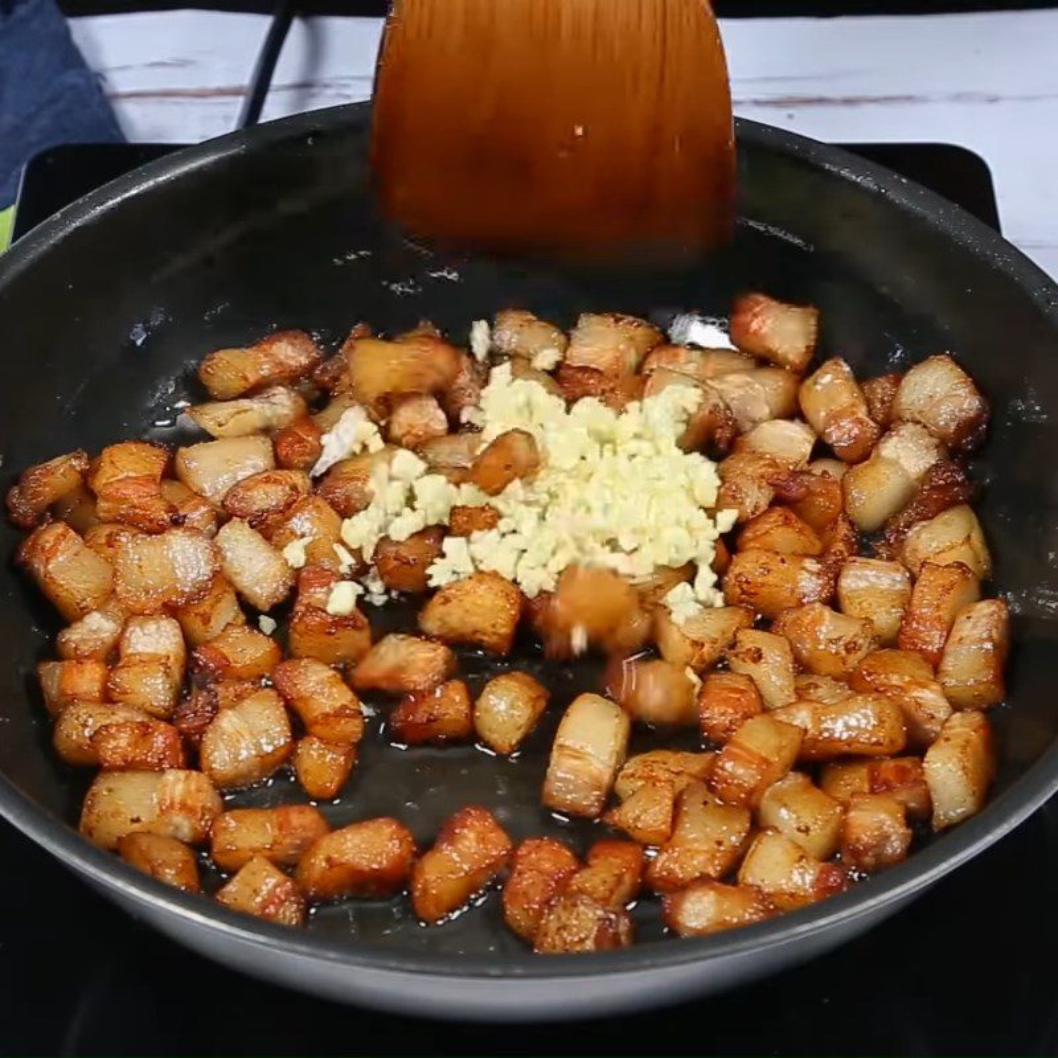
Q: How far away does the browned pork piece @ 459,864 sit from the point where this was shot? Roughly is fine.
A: Around 20 inches.
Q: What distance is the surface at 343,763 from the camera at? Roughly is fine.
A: Around 21 inches.
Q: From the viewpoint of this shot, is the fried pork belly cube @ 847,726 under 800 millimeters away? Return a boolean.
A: True
